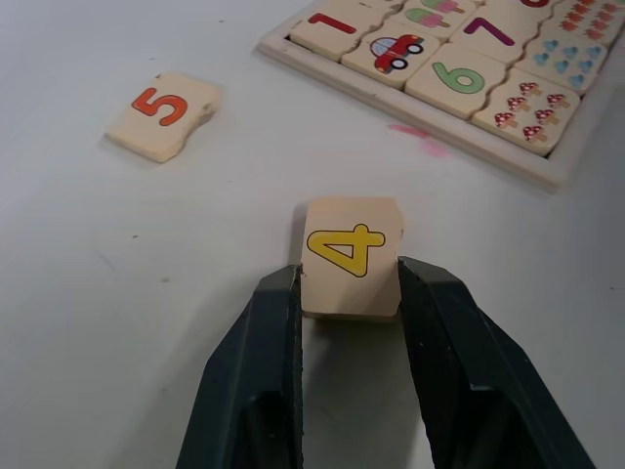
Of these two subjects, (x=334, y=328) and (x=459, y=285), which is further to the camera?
(x=334, y=328)

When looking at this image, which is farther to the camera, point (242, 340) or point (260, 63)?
point (260, 63)

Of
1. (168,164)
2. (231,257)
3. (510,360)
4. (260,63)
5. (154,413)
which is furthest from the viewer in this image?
(260,63)

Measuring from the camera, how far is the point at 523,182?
0.436 ft

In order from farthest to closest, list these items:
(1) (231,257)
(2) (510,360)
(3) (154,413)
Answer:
(1) (231,257) > (3) (154,413) > (2) (510,360)

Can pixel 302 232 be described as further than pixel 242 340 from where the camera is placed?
Yes

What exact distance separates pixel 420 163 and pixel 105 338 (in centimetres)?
11.3

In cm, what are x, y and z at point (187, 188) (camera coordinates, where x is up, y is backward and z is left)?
(1.4, -13.2, 4.3)

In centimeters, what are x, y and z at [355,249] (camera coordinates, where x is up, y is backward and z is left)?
(-0.5, -10.5, -1.1)

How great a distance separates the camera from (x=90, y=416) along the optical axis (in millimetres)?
93

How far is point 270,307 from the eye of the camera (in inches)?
3.00

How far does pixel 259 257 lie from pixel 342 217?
28mm

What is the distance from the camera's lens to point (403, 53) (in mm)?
164

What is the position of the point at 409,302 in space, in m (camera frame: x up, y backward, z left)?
(-0.017, -0.091, -0.023)

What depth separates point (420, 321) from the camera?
0.271 ft

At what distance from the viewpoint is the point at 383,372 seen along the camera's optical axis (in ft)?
0.321

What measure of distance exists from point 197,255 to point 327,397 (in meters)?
0.056

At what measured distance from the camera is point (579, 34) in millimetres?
171

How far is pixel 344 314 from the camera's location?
3.86 inches

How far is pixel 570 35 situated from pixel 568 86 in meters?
0.036

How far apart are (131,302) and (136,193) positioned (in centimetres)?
4.0

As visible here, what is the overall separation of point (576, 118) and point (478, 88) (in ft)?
0.127

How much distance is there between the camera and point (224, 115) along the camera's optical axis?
0.501 ft
